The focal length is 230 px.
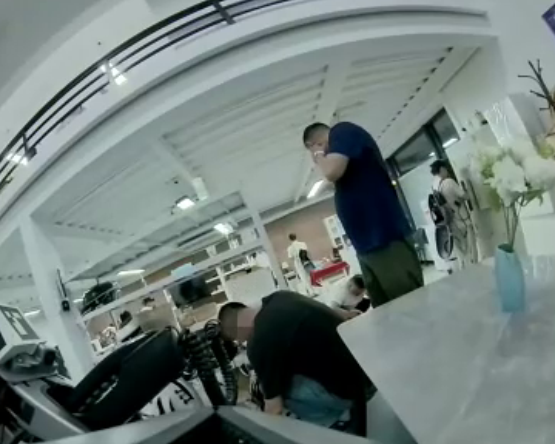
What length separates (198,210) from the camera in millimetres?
1736

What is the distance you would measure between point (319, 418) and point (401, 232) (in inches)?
38.71

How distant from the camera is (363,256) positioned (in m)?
1.208

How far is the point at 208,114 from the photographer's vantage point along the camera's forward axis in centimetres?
234.6

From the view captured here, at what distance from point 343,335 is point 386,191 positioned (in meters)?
0.783

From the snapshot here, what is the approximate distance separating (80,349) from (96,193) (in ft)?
6.096

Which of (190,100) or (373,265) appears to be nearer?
(373,265)

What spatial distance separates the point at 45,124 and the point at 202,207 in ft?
8.092

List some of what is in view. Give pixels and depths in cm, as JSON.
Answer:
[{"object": "handset", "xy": [121, 373], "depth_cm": 13.8}]

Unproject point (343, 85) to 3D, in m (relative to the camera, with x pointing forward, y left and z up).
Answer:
(2.579, -0.744, 1.499)

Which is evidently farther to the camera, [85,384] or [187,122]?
[187,122]

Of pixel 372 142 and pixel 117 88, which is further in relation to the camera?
pixel 117 88

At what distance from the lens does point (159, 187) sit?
3028mm

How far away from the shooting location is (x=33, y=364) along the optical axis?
0.128m

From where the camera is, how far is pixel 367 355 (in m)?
0.419

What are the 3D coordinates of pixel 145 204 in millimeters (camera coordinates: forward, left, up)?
(3225, 1948, 351)

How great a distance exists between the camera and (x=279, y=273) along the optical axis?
1594 millimetres

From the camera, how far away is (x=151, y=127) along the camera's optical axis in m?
1.842
